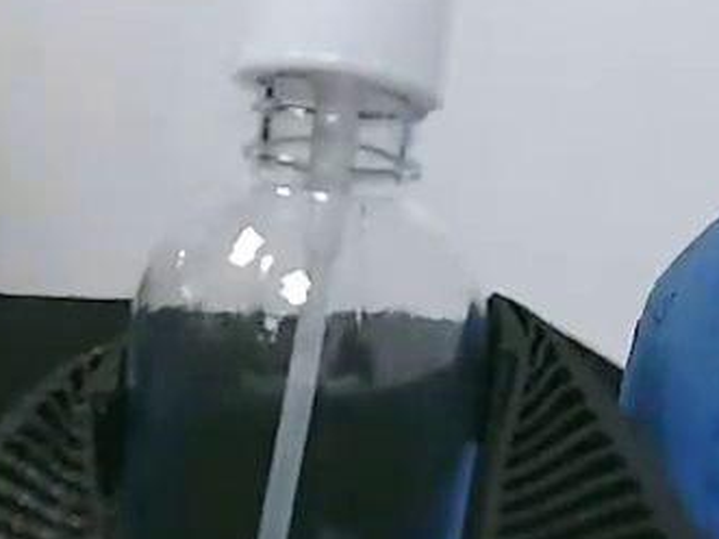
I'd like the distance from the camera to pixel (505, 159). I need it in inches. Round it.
22 in

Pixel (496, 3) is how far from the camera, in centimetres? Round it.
58 cm

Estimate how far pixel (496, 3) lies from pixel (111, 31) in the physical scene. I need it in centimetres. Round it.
45 cm

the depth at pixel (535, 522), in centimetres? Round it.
10 cm

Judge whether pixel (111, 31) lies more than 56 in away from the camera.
no

